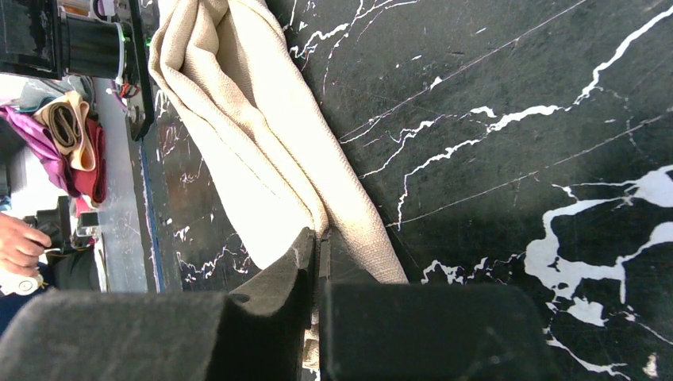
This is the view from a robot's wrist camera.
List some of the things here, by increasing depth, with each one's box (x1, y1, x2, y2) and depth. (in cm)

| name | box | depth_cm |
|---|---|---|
| tan folded cloth | [33, 91, 96, 171] | 55.7 |
| red cloth | [72, 118, 106, 203] | 60.1 |

